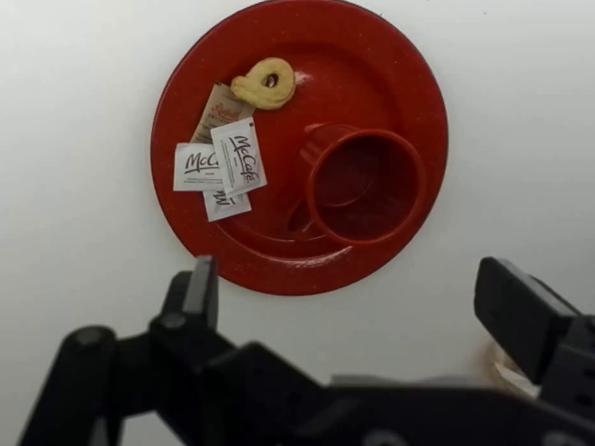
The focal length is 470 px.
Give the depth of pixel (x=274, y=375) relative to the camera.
91 millimeters
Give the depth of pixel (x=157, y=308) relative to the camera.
453 millimeters
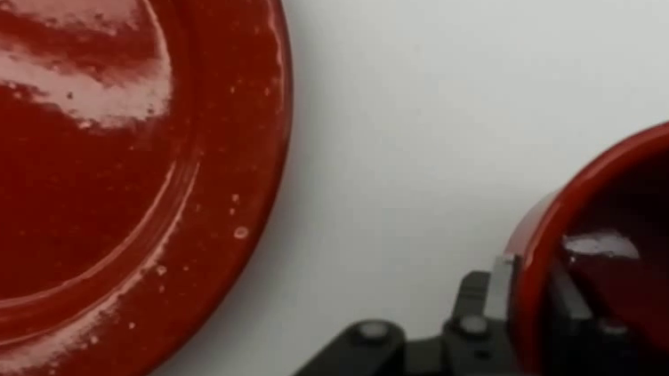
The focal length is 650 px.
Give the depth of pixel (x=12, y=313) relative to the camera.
273 millimeters
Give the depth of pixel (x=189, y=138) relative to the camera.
268 millimeters
